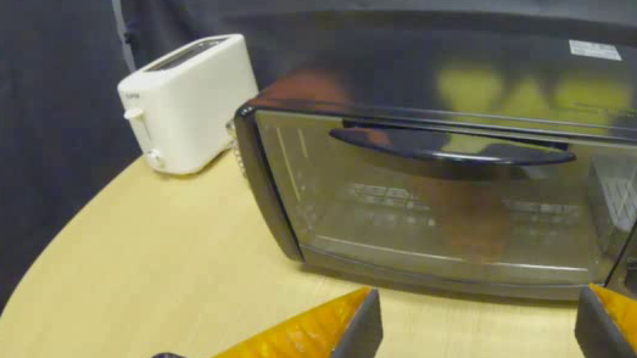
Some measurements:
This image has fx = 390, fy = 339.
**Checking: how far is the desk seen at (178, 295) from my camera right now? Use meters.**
~0.394 metres

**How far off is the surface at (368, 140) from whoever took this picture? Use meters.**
~0.232 metres

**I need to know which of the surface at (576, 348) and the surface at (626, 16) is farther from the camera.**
the surface at (626, 16)

